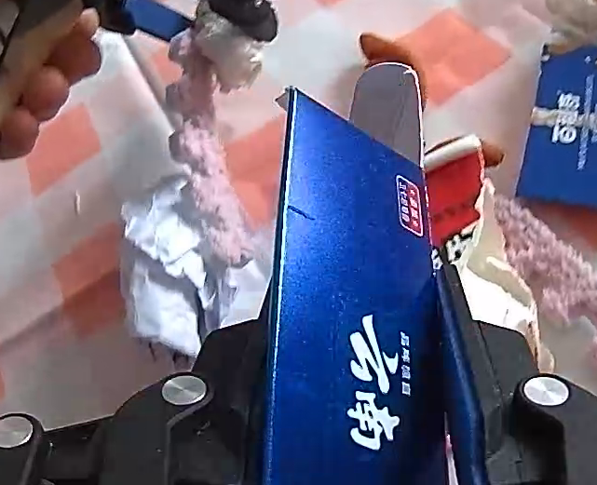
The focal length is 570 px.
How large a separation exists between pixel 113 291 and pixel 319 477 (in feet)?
0.740

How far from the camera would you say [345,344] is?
95 mm

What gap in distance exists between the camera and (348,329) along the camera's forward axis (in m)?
0.097

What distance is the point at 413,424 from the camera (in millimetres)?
98

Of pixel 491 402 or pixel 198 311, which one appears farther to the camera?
pixel 198 311

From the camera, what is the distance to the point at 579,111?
0.235 meters

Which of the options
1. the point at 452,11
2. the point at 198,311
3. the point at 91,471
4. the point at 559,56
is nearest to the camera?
the point at 91,471

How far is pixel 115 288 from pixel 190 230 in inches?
3.09

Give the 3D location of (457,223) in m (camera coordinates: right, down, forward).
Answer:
(0.052, -0.005, 0.182)

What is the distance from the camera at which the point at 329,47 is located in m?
0.327

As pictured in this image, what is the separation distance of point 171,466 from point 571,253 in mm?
190

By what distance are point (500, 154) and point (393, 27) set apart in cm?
11.9

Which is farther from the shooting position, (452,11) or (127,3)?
(452,11)

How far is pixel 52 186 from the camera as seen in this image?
33.4 centimetres

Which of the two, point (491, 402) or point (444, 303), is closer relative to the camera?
point (491, 402)

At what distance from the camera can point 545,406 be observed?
75 millimetres

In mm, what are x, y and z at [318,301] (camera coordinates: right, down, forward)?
(3, 10, 96)

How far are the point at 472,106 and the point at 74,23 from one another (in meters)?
0.196

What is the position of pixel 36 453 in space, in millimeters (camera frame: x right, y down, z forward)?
(-37, 30, 71)

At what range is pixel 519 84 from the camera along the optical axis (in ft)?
0.908

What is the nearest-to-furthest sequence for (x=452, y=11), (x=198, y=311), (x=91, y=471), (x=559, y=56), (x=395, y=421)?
(x=91, y=471)
(x=395, y=421)
(x=198, y=311)
(x=559, y=56)
(x=452, y=11)

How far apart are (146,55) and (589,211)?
11.60 inches

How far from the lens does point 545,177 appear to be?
0.229 meters
